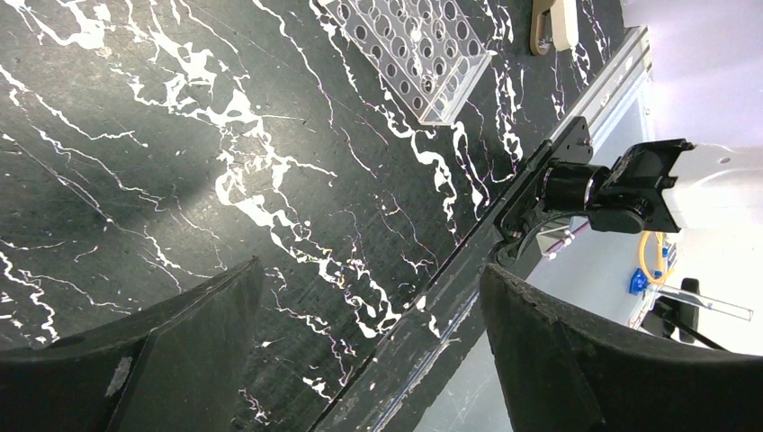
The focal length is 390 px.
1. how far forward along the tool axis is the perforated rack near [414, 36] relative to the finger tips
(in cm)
about 23.5 centimetres
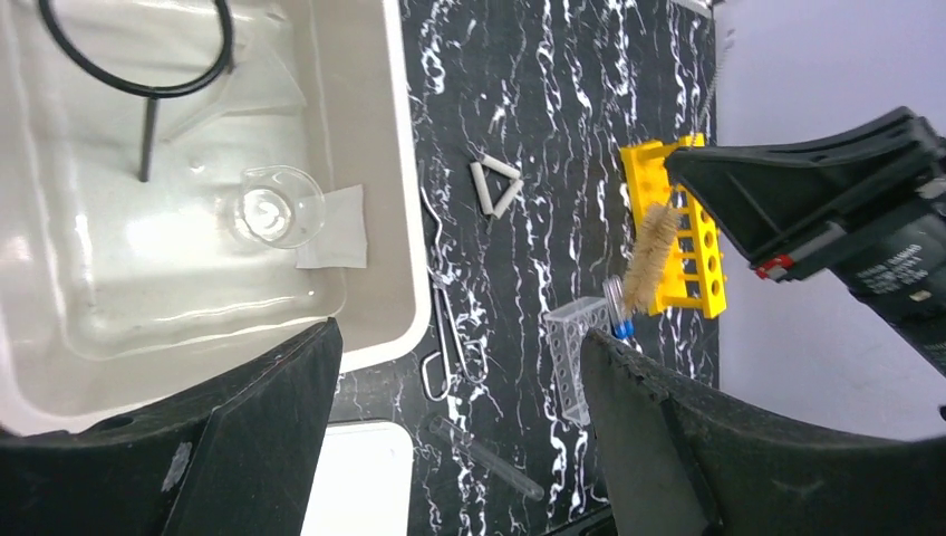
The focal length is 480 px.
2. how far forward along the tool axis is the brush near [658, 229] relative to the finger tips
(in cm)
about 15.8 centimetres
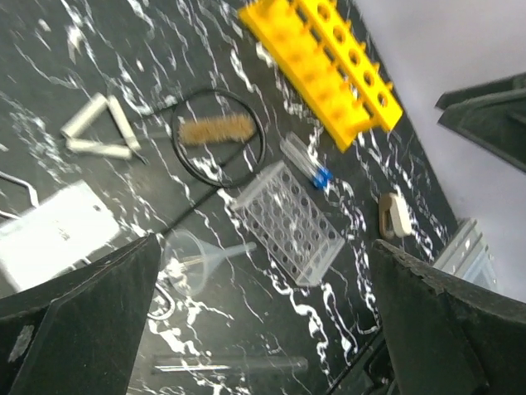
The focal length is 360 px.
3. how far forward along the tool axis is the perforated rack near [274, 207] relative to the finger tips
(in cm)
about 19.7 centimetres
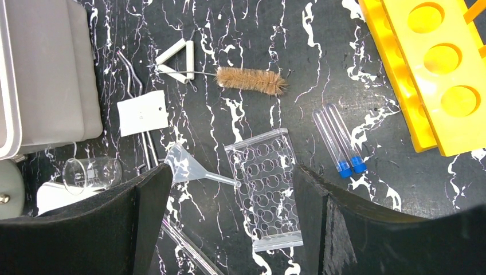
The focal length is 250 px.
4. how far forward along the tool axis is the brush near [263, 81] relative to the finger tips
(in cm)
about 16.6 centimetres
